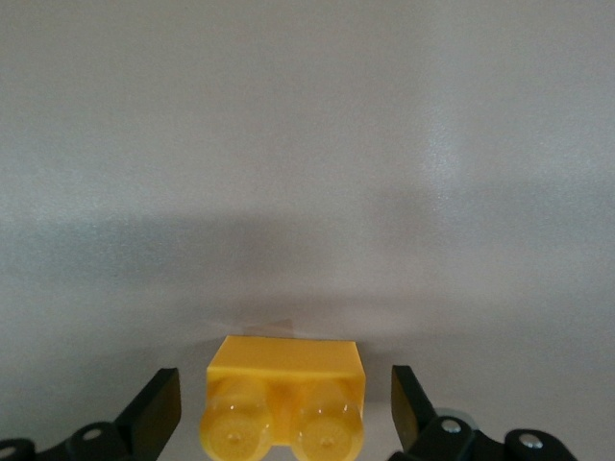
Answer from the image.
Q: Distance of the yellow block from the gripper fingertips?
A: 1.7 cm
